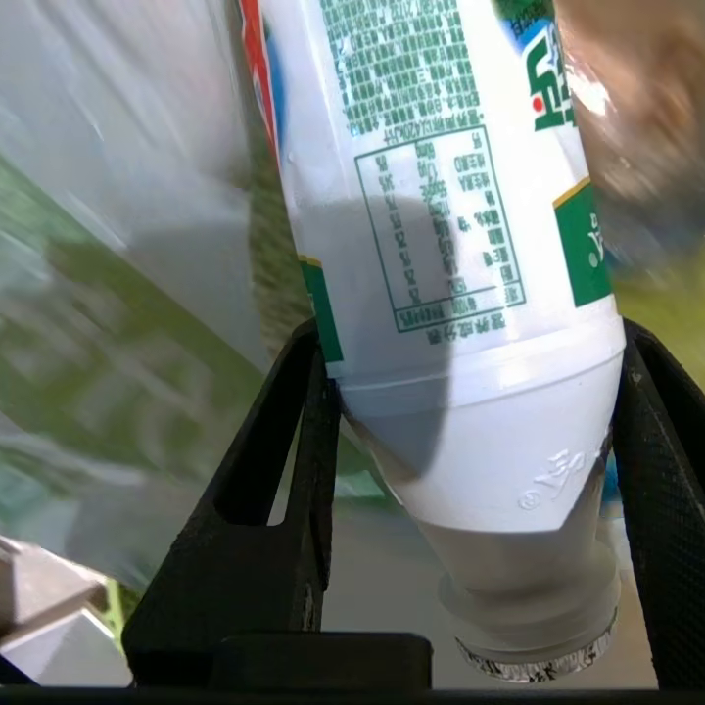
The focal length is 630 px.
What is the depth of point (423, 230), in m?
0.088
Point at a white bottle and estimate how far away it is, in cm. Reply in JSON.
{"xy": [414, 94], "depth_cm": 8.4}
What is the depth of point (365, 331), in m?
0.094
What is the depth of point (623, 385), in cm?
10.6
